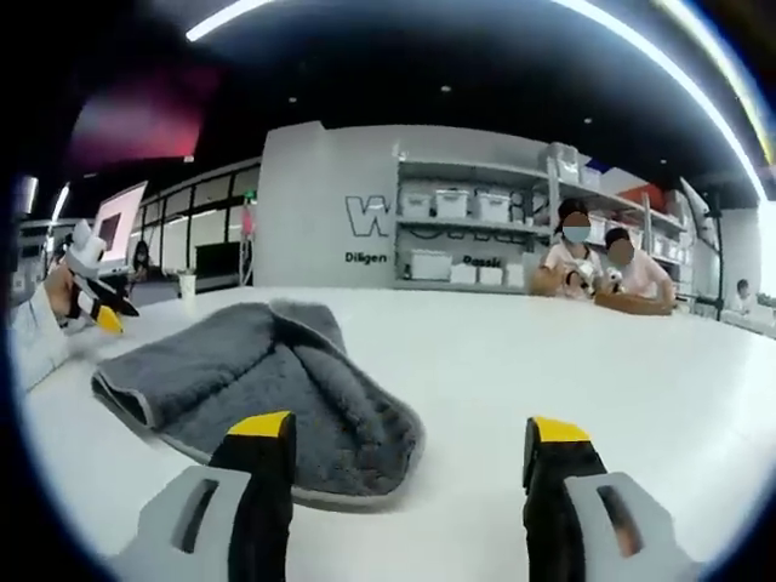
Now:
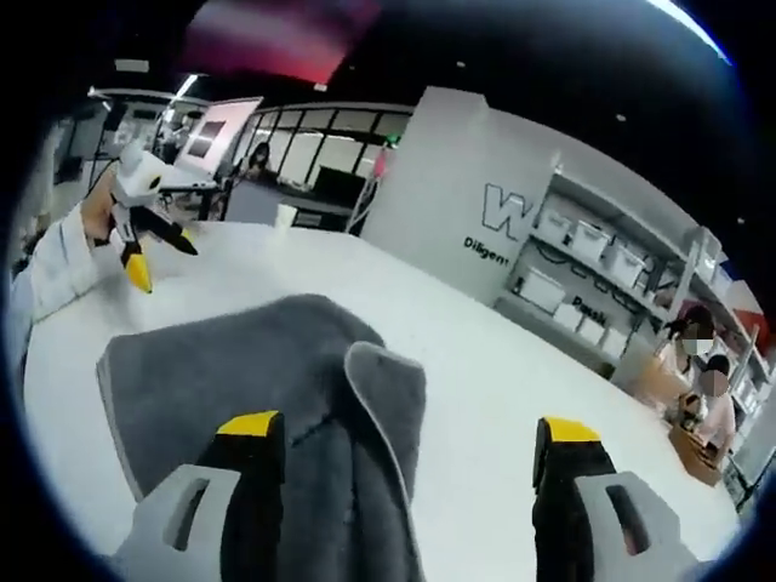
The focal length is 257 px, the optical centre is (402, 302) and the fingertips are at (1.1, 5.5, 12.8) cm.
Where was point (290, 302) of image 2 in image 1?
[222, 312]
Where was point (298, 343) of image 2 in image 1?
[237, 322]
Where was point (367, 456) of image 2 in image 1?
[314, 350]
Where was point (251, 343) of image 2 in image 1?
[204, 333]
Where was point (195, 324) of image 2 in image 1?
[158, 341]
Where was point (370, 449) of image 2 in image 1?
[314, 347]
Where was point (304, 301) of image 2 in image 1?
[231, 308]
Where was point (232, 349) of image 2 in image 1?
[192, 339]
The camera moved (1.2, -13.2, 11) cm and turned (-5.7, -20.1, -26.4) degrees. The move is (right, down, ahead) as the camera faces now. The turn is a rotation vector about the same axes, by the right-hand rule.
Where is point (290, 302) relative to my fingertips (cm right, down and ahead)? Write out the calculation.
Same point in image 1: (222, 312)
Lens distortion: too large to triangulate
Depth: about 32.9 cm
Right of the camera: about -15.4 cm
Down from the camera: about 0.0 cm
From the fingertips = (right, down, depth) - fingertips = (-15.4, 0.0, 32.9) - (1.1, 5.5, 12.8) = (-16.5, -5.5, 20.1) cm
Would the fingertips close on that exact spot? no
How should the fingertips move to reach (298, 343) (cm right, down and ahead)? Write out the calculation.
Same point in image 1: (237, 322)
Lens distortion: too large to triangulate
Depth: about 26.6 cm
Right of the camera: about -11.5 cm
Down from the camera: about 4.5 cm
From the fingertips = (right, down, depth) - fingertips = (-11.5, 4.5, 26.6) - (1.1, 5.5, 12.8) = (-12.6, -1.0, 13.8) cm
Would the fingertips close on that exact spot? no
